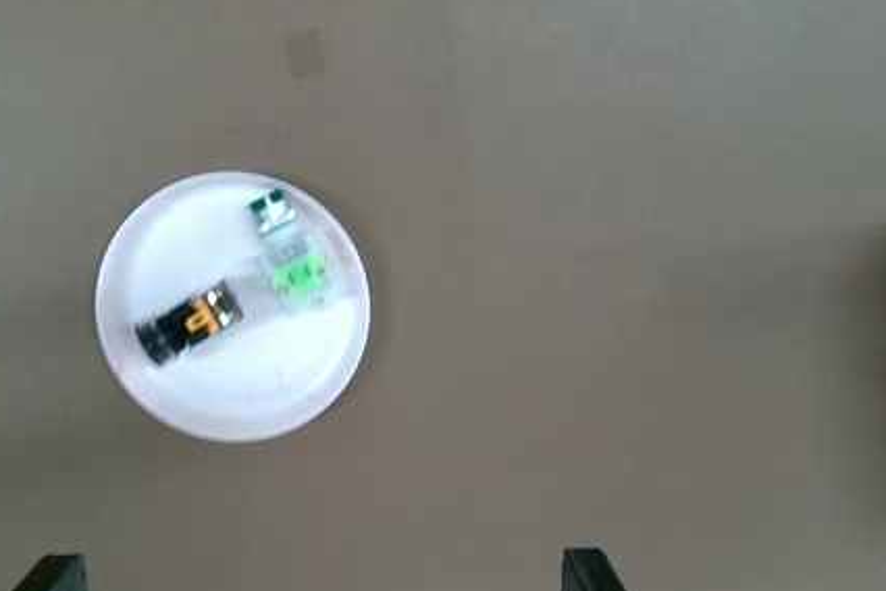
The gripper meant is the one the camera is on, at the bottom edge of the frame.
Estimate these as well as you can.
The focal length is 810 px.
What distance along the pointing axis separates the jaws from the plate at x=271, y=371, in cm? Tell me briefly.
Looks like 40.2 cm.
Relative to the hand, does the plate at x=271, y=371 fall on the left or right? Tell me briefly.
Looks like left.
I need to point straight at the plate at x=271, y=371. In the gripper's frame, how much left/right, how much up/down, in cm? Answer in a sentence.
Move the gripper 6.8 cm left and 4.8 cm down.
